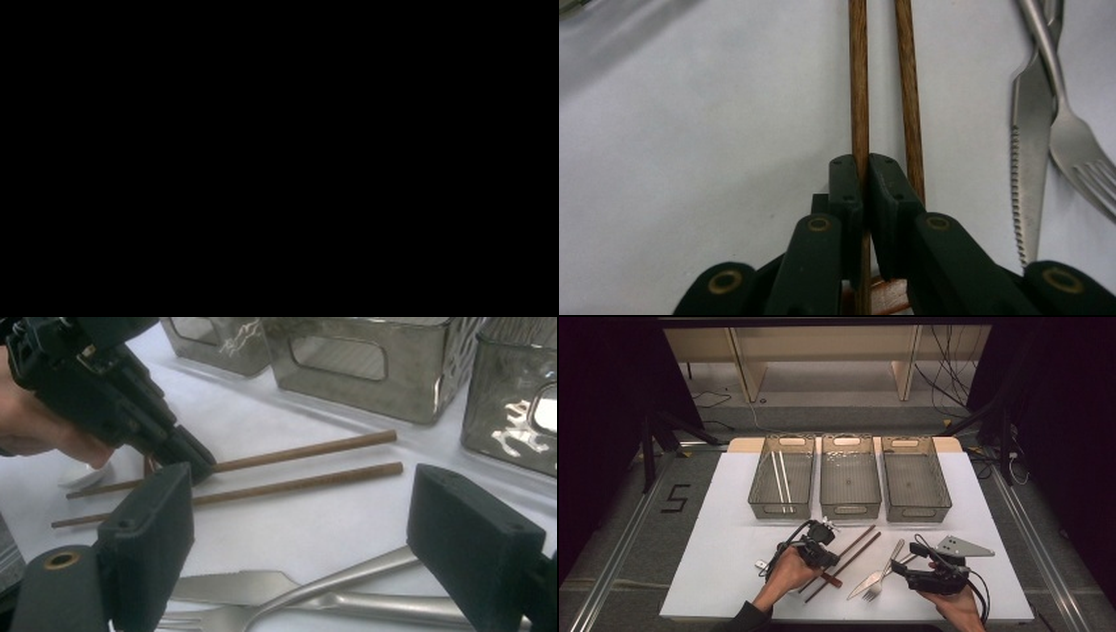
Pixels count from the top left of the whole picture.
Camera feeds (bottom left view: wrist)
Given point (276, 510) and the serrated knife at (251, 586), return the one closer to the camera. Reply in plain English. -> Comparing point (276, 510) with the serrated knife at (251, 586), the nearer to the camera is the serrated knife at (251, 586).
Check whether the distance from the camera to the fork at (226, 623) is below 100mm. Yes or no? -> No
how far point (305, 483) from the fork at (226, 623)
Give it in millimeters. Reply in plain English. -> Between point (305, 483) and the fork at (226, 623), the distance is 101mm.
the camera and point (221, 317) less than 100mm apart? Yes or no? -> No
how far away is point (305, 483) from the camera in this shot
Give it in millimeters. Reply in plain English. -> The range from the camera to point (305, 483) is 238mm.
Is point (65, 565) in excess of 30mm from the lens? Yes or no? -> Yes
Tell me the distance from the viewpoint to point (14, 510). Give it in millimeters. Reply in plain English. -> Point (14, 510) lies at roughly 294mm from the camera.
